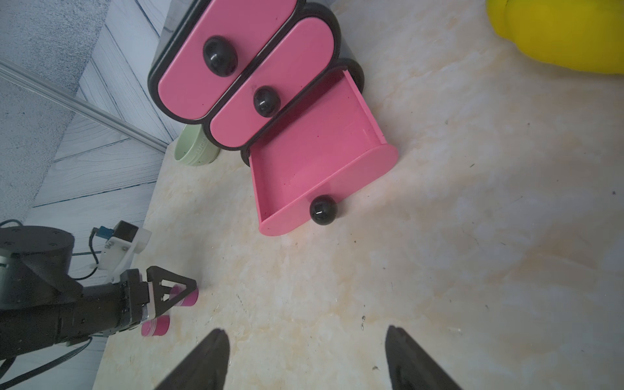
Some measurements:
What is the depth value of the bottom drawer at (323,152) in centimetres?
It's roughly 27.2 centimeters from the lens.
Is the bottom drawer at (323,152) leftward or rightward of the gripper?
Hmm, right.
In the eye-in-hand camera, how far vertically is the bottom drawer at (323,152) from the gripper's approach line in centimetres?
2.1 centimeters up.
